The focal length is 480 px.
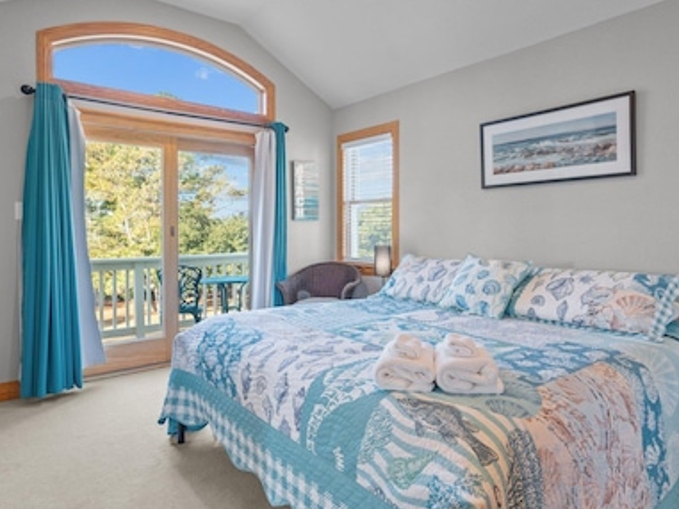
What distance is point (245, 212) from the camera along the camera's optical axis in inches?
195

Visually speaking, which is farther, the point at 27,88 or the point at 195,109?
the point at 195,109

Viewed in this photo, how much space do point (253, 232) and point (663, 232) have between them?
11.4 ft

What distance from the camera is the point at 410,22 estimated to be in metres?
3.72

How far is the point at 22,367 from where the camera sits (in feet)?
11.7

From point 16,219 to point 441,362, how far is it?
136 inches

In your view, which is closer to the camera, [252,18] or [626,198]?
[626,198]

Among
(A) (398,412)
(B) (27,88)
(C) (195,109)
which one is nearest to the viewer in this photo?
(A) (398,412)

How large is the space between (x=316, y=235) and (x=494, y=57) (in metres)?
2.54

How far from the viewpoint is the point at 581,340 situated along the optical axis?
2.25 m

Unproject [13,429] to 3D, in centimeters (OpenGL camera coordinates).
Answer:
(-205, -110, -309)

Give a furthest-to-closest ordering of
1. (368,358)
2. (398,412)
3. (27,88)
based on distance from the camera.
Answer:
(27,88)
(368,358)
(398,412)

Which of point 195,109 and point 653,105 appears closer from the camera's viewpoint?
point 653,105

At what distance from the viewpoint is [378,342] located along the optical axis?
2.24 meters

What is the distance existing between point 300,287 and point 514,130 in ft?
8.14

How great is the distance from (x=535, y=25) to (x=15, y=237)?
13.4 feet

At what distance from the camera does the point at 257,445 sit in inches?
80.7

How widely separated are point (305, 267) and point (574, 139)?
2.78m

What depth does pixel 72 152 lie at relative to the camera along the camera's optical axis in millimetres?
3762

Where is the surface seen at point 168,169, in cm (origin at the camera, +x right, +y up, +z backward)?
(-155, 78, -436)

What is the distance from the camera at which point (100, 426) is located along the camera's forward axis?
3.15 meters

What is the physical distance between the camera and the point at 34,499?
230cm

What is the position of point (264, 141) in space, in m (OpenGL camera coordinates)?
(-0.74, 1.13, -4.73)
